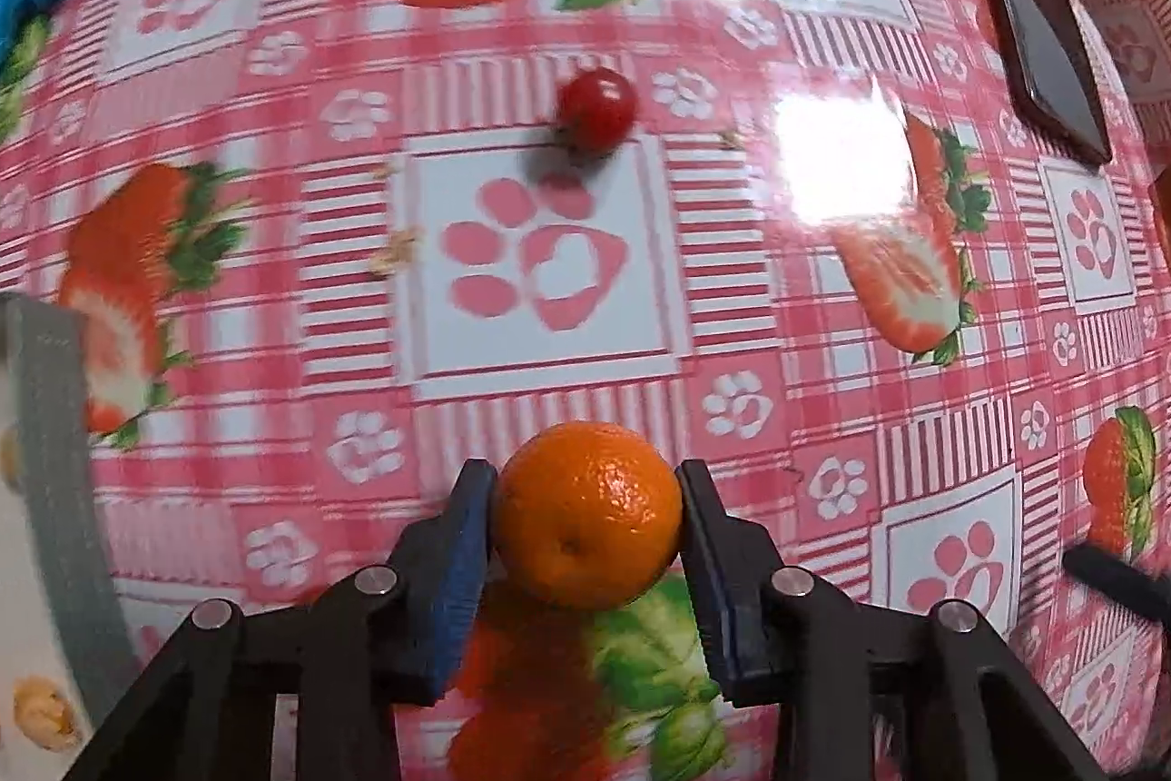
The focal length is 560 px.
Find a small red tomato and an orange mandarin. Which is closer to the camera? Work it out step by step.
Small red tomato: pixel (599, 110), depth ≈ 13.5 cm
Orange mandarin: pixel (587, 513), depth ≈ 9.9 cm
Comparison: 9.9 < 13.5
Closer to the camera: orange mandarin
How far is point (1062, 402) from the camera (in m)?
0.164
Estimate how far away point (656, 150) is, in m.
0.156
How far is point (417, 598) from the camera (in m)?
0.074
